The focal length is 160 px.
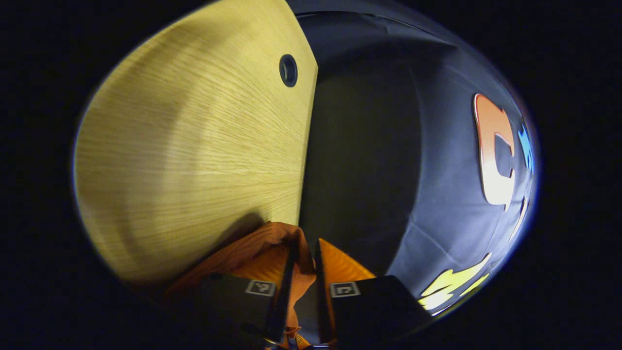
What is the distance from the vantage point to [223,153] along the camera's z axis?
0.09 meters

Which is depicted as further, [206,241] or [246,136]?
[246,136]

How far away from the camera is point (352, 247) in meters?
0.24

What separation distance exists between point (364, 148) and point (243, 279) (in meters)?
0.24

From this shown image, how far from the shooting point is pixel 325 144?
0.26 m

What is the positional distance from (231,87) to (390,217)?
26.8 cm

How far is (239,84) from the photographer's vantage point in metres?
0.08

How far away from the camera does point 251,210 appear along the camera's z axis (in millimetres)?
126

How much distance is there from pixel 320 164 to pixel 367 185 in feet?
0.29

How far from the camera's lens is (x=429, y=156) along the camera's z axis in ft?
0.64

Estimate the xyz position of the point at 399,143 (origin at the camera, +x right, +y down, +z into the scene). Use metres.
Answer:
(0.142, -0.063, 0.212)

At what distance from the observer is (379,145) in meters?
0.22

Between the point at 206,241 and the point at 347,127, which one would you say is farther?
the point at 347,127

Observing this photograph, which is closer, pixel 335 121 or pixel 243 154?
pixel 243 154

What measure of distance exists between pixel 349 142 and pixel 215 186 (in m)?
0.21

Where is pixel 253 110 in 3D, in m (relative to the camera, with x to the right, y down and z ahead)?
(-0.044, -0.061, 0.106)

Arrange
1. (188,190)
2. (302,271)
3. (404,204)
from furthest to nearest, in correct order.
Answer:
(404,204) > (302,271) > (188,190)

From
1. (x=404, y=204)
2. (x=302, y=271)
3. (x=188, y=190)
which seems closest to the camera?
(x=188, y=190)

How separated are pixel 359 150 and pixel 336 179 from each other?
6.5 cm

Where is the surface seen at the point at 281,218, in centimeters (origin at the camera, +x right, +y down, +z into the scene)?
(-3.8, 5.9, 19.7)

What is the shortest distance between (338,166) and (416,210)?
15.7cm

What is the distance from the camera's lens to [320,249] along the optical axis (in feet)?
0.39

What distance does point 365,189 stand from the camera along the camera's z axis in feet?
0.77
